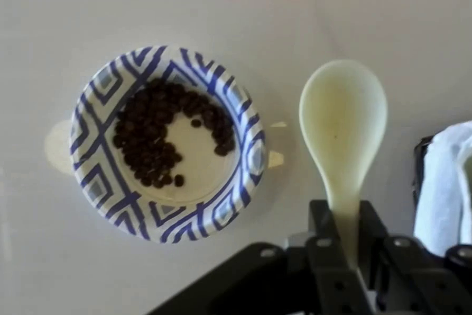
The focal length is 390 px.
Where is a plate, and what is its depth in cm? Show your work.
Position in the image: (95, 180)
Opposite edges: (96, 73), (237, 215)
Apparent size = √((237 - 96)² + (215 - 73)²) = 200 px
Actual size ≈ 14.9 cm
Distance = focal length · actual size / apparent size = 390 · 14.9 / 200 = 29.1 cm
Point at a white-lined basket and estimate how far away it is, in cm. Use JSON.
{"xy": [438, 195], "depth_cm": 23.3}
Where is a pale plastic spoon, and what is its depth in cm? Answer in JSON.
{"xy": [342, 127], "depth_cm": 16.0}
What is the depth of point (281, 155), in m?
0.327
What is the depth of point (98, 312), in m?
0.358
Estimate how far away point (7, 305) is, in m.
0.364
